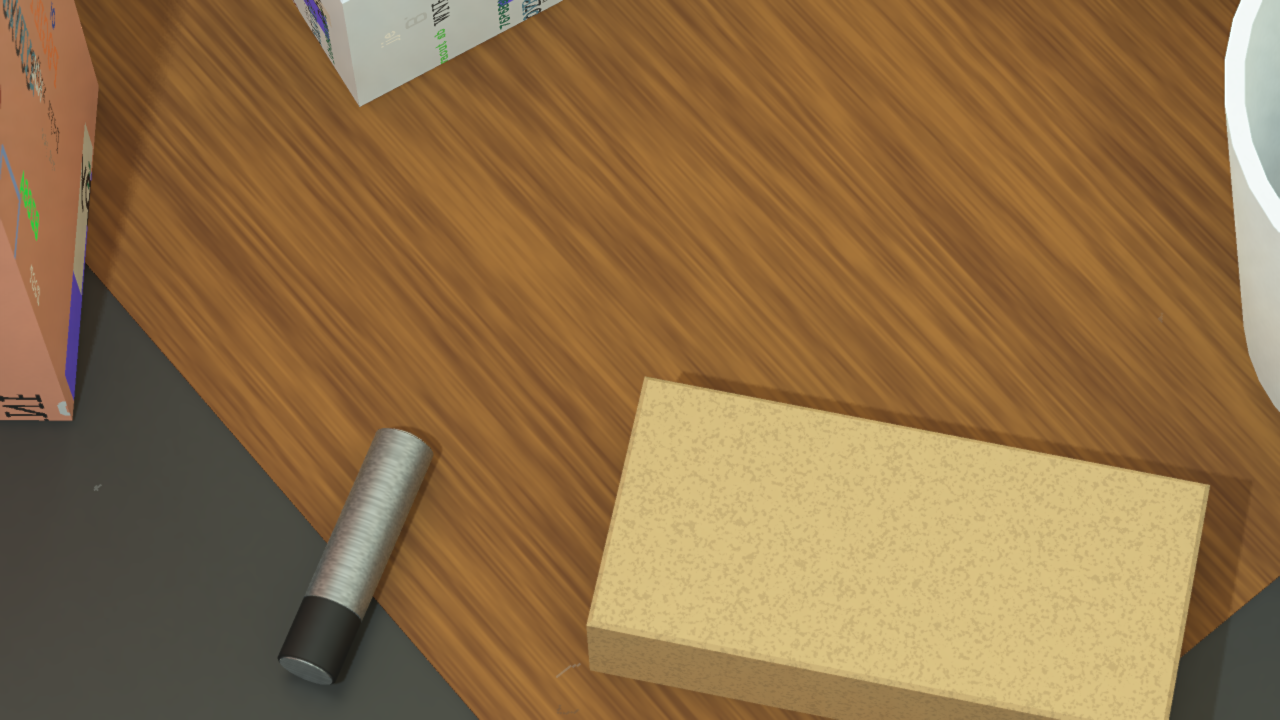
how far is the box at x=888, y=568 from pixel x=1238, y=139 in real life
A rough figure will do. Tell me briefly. The distance is about 4 in.
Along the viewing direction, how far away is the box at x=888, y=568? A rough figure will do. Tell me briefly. 28 in or so.
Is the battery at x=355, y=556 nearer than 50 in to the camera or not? yes
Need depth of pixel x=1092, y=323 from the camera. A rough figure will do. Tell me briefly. 29 in from the camera.
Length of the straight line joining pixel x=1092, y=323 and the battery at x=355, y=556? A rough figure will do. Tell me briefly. About 5 in, straight-line.
